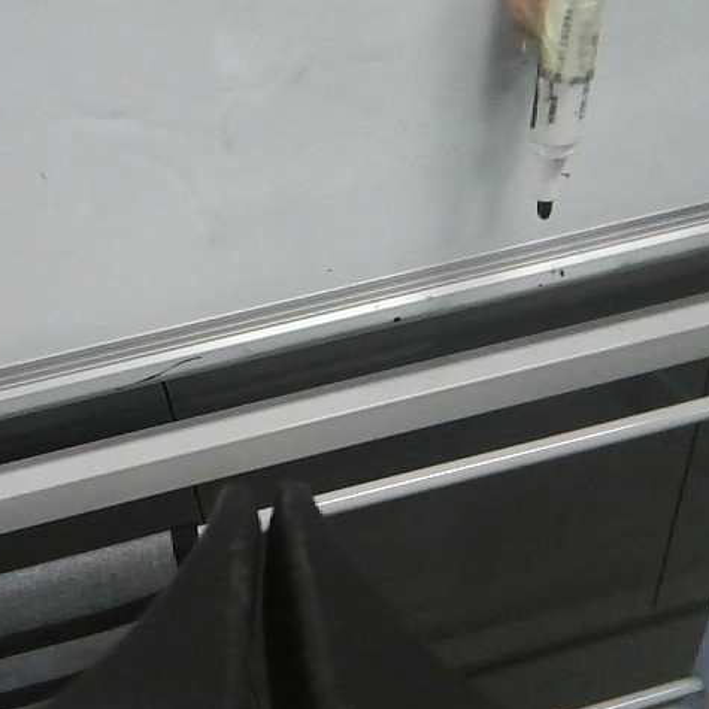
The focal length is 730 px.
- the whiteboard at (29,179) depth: 0.21 metres
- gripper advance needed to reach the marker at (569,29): 0.12 metres
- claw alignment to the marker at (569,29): 0.08 metres to the right / 0.08 metres up
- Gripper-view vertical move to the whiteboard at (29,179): up
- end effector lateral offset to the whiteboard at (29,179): 0.06 metres to the left
